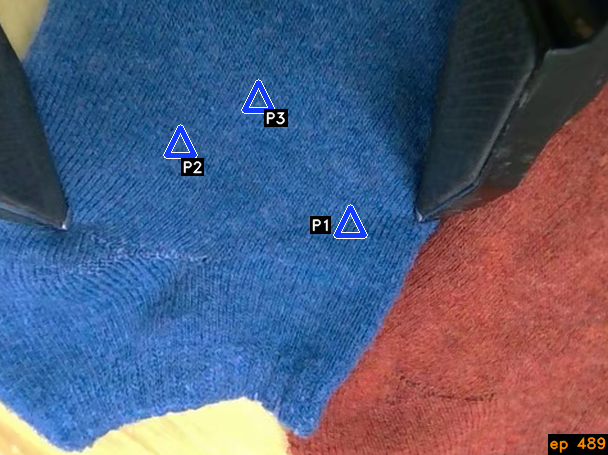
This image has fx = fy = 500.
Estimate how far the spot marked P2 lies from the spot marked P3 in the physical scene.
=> 17 mm
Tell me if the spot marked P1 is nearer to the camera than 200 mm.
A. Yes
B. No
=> A. Yes
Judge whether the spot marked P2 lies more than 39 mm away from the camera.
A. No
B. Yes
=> B. Yes
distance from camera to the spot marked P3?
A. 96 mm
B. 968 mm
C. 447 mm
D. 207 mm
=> A. 96 mm
